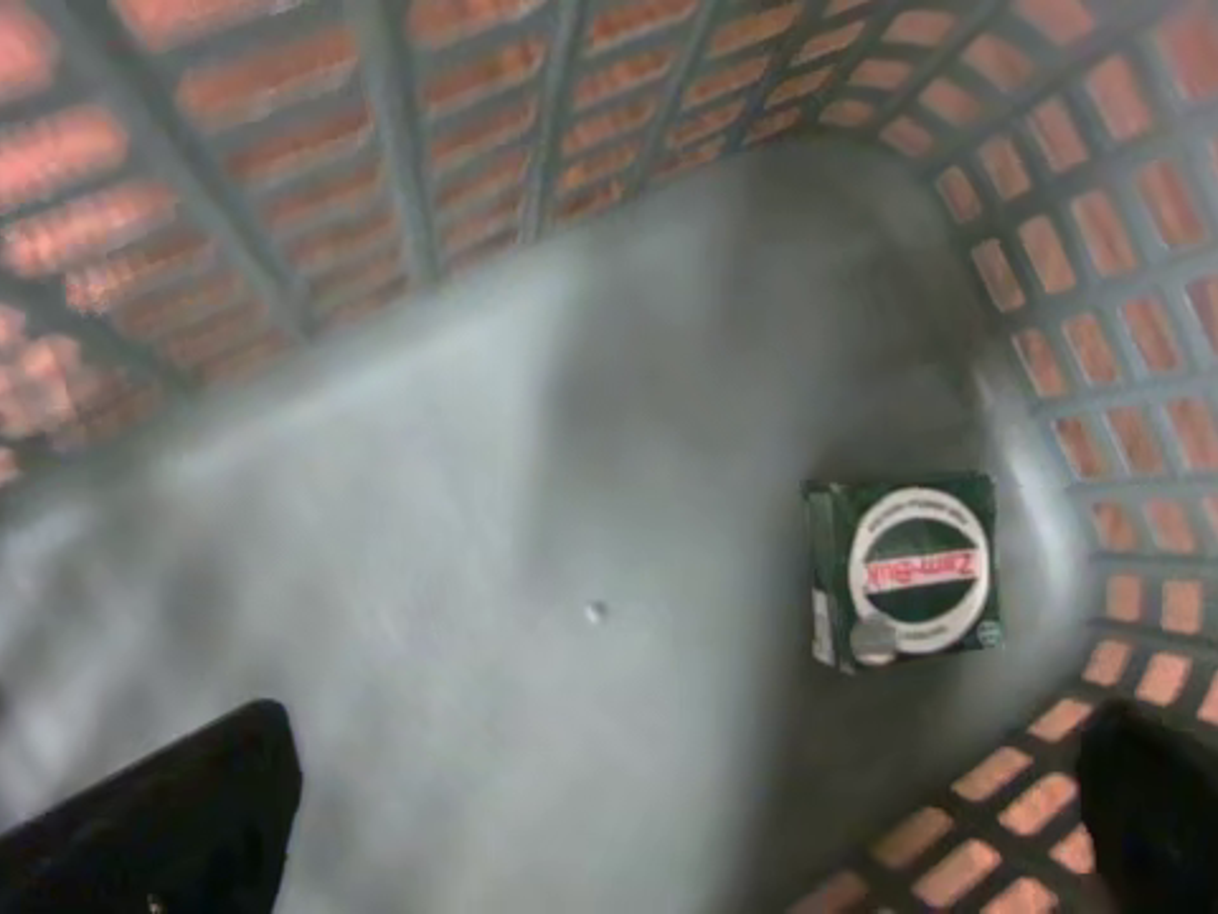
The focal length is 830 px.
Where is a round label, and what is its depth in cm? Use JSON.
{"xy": [919, 549], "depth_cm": 27.9}
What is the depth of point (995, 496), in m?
0.312
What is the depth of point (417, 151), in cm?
16.7
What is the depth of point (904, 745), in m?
0.294
